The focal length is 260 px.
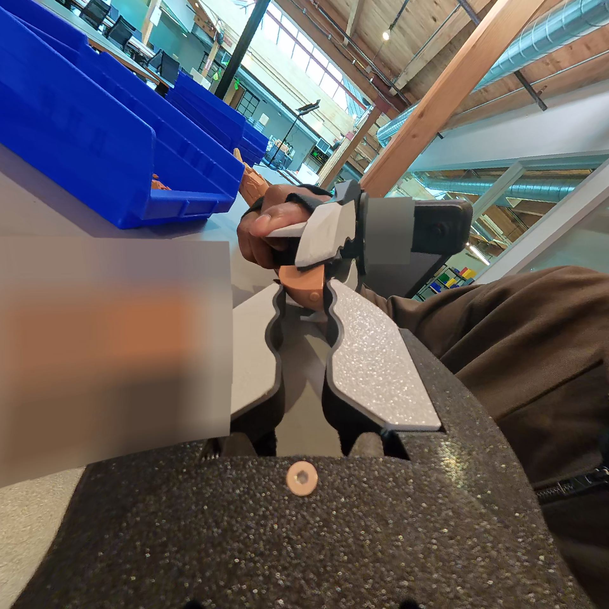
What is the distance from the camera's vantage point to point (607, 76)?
2269 millimetres

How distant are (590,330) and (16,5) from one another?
2.332ft

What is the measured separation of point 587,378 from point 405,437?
288 millimetres

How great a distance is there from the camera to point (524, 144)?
2.68 metres

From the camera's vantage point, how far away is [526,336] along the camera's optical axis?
0.919ft

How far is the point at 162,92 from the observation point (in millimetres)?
3490

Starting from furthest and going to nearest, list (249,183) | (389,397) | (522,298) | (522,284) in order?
(249,183) → (522,284) → (522,298) → (389,397)

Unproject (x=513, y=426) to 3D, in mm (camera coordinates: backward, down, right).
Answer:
(-242, 115, 198)

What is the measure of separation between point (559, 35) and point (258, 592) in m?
2.96

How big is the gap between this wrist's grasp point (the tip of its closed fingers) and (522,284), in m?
0.34

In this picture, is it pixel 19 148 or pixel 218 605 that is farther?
pixel 19 148

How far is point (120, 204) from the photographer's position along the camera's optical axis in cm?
24.0

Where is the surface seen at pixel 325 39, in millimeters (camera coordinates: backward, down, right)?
(-4743, -4926, 386)

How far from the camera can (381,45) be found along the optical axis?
4.50 meters

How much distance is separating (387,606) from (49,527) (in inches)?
5.05

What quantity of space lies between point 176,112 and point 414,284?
0.87 meters

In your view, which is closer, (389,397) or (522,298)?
(389,397)

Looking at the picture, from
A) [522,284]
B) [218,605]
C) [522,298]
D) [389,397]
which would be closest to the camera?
[218,605]

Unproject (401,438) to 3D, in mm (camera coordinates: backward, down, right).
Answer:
(-61, 32, 23)

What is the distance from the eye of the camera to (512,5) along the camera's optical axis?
4.303ft

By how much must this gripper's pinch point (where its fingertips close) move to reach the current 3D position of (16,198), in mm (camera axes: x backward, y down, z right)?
(-57, -74, -226)

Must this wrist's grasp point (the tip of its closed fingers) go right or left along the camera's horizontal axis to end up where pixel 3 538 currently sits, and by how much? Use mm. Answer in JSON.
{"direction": "left", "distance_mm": 102}

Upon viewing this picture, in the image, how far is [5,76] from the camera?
0.21m

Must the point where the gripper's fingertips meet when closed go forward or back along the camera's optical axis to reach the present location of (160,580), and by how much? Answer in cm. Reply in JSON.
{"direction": "back", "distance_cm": 10.6}

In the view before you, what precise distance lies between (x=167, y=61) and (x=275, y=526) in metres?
5.33

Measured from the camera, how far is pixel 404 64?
4.48m

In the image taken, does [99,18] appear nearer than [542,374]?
No
